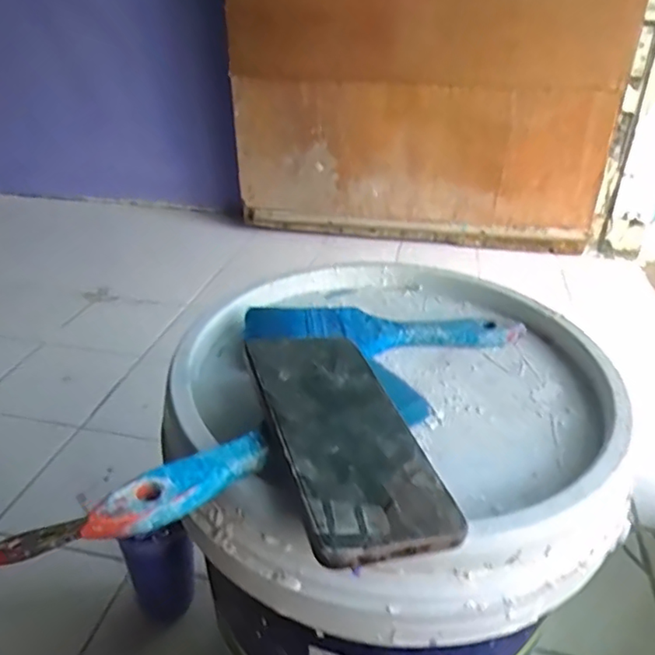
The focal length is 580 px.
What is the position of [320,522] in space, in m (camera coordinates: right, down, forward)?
(-0.003, 0.084, 0.250)

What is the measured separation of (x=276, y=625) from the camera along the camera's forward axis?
35.8 cm

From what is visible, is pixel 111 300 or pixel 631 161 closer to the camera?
pixel 111 300

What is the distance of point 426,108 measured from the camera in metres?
1.30

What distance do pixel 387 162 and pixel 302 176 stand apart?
23.0 centimetres

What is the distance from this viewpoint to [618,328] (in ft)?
3.92

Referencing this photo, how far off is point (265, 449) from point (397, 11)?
120.5cm

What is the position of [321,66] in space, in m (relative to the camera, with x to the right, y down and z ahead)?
(-0.013, -0.596, 1.322)

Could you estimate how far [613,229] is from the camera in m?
1.42

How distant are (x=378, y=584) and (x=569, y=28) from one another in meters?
1.29

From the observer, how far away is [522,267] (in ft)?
4.62

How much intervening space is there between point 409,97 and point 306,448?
3.815ft

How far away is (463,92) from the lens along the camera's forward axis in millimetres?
1279

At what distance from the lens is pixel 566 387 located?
1.298 feet

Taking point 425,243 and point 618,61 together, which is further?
point 425,243

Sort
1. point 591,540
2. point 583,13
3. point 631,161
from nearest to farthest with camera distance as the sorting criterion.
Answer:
1. point 591,540
2. point 583,13
3. point 631,161

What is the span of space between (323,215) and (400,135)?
277 millimetres

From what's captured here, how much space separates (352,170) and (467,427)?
3.711 feet

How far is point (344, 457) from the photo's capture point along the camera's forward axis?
28.7 centimetres

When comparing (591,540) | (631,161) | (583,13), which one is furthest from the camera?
(631,161)

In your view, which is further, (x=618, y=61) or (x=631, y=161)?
(x=631, y=161)

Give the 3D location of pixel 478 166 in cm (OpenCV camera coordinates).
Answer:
(35.9, -38.1, 137.4)

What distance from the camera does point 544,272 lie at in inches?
53.81
